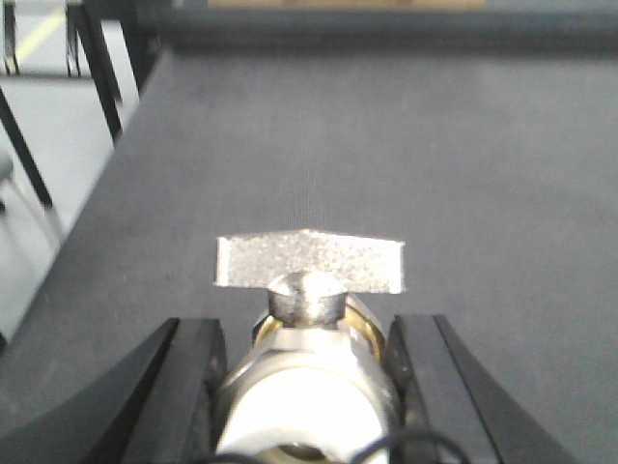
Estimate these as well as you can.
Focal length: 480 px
Prompt: How far is the valve at column 306, row 264 from where the picture was taken?
1: 3.0cm 2: 7.8cm 3: 12.4cm 4: 4.8cm
Response: 3: 12.4cm

Prompt: How far is the spot at pixel column 97, row 184 from where the picture was taken?
1: 14.9cm 2: 29.5cm 3: 116.5cm 4: 58.6cm
Response: 4: 58.6cm

Prompt: How far is the spot at pixel column 235, row 267 from where the picture was taken?
1: 14.4cm 2: 24.5cm 3: 41.7cm
Response: 1: 14.4cm

Prompt: How far is the spot at pixel column 552, row 295 from where the picture was taken?
1: 45.0cm 2: 12.3cm 3: 86.3cm 4: 23.5cm
Response: 1: 45.0cm

Prompt: How far is the spot at pixel column 149, row 123 from where the picture was taken?
1: 69.5cm 2: 107.9cm
Response: 1: 69.5cm

Prompt: How far is the spot at pixel column 78, row 415 from where the picture was taken?
1: 23.2cm 2: 7.7cm 3: 40.1cm 4: 13.4cm
Response: 2: 7.7cm

Prompt: Is it the case that the spot at pixel column 588, row 117 is closer to the camera than the spot at pixel column 488, row 33?
1: No 2: Yes
Response: 2: Yes

Prompt: need distance the spot at pixel column 78, row 415 to the valve at column 306, row 264
1: 6.3cm 2: 13.1cm 3: 55.7cm 4: 27.0cm
Response: 1: 6.3cm

